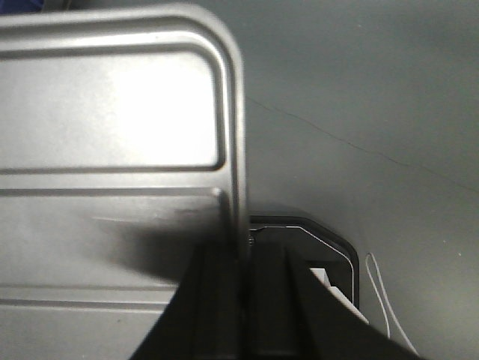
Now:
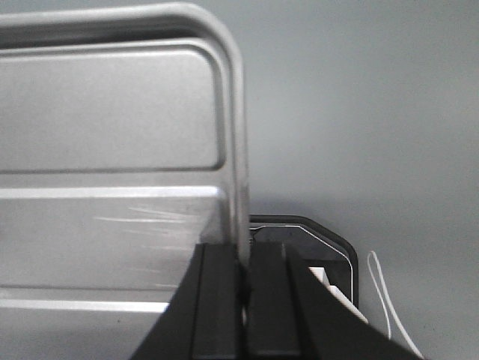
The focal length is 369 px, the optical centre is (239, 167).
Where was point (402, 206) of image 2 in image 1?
[401, 207]
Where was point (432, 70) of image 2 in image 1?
[432, 71]
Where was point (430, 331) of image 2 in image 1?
[428, 333]
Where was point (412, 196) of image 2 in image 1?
[411, 198]
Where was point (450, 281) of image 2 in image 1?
[448, 283]
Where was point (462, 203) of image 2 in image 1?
[462, 205]
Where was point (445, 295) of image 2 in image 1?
[444, 296]
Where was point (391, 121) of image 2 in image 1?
[390, 122]
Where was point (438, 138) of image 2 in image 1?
[437, 139]
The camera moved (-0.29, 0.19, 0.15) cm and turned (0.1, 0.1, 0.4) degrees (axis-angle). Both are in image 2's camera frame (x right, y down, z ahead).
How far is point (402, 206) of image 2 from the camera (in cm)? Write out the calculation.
Match in image 1: (401, 207)
Lens distortion: small
Without the rotation = (401, 207) rotated by (-0.1, -0.1, -0.4) degrees = (401, 206)
Parallax in x = 401 − 402 = -1 px, too small to triangulate
Depth by eye ≈ 87.6 cm
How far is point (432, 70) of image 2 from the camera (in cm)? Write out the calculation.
Match in image 1: (432, 71)
Lens distortion: small
Without the rotation = (432, 71) rotated by (-0.1, -0.1, -0.4) degrees = (430, 70)
Parallax in x = 430 − 432 = -2 px, too small to triangulate
Depth by eye ≈ 92.2 cm
